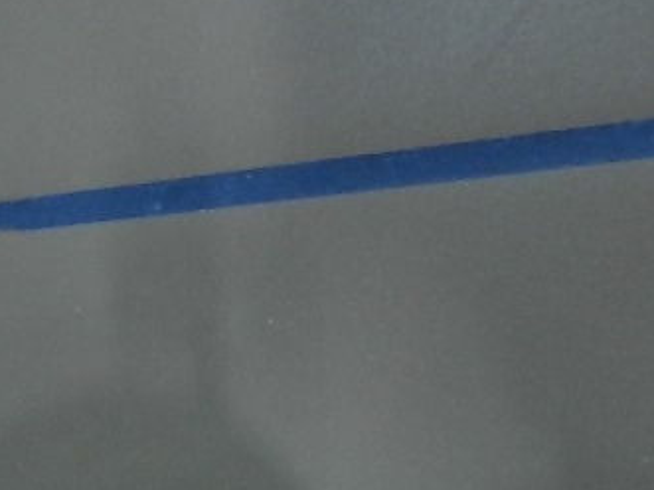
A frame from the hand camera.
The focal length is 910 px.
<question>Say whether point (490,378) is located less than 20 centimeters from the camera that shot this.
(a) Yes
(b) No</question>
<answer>(b) No</answer>
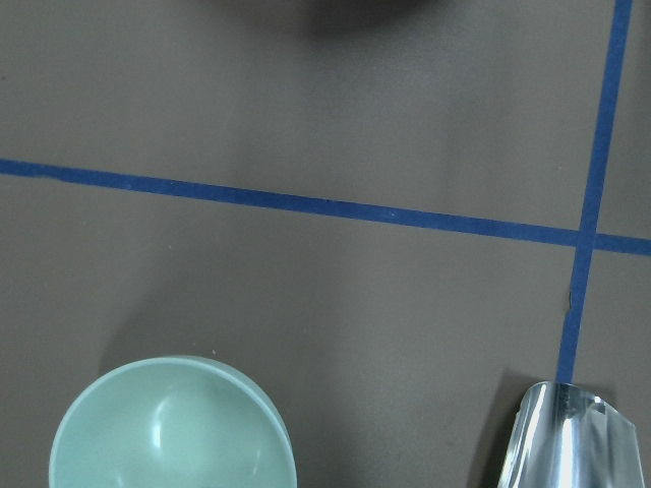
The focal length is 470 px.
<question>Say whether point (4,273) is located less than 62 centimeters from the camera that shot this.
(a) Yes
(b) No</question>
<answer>(a) Yes</answer>
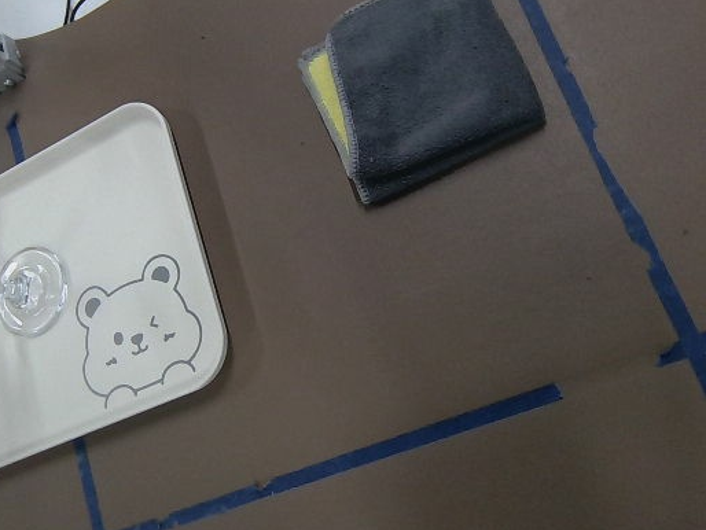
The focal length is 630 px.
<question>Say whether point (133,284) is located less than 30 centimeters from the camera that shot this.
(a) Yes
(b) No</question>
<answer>(b) No</answer>
